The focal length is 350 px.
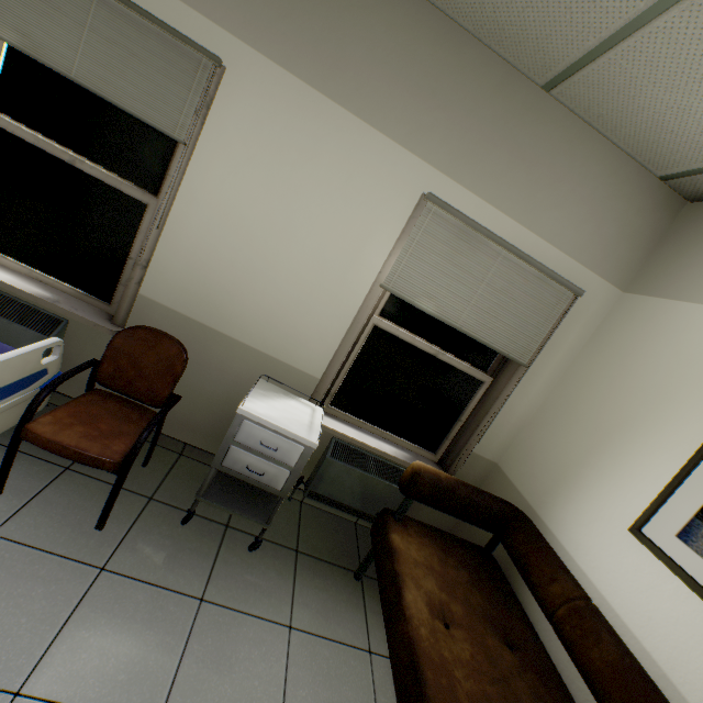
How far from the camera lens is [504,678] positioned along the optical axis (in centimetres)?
162

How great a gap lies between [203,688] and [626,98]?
3505mm

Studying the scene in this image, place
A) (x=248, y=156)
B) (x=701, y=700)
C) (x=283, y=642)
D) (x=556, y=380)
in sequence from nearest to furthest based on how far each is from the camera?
(x=701, y=700) → (x=283, y=642) → (x=248, y=156) → (x=556, y=380)

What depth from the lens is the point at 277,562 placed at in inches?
87.7

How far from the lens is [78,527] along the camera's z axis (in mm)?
1820

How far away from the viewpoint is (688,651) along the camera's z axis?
1451 millimetres

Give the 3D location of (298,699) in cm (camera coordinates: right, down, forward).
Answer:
(-25, 161, 163)

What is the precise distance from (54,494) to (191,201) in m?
1.84

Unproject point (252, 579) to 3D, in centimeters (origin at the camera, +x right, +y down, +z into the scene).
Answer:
(-58, 132, 204)

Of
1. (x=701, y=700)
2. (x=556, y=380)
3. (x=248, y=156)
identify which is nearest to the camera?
(x=701, y=700)

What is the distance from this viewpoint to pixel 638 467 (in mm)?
1935

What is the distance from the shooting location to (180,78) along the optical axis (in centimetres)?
196

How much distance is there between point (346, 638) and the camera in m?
2.01

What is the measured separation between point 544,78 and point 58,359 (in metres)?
3.15

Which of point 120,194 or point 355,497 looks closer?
point 120,194

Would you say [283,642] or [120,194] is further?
[120,194]

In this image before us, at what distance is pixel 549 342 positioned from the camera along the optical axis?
2635 millimetres

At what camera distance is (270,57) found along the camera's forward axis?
2.00 m

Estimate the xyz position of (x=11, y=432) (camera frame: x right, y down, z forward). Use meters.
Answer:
(-2.04, 0.49, 2.11)

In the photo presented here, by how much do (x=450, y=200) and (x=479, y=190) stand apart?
0.20 m

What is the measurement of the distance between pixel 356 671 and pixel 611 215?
10.5ft

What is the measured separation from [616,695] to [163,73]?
3.68 metres

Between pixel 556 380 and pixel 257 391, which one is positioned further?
pixel 556 380
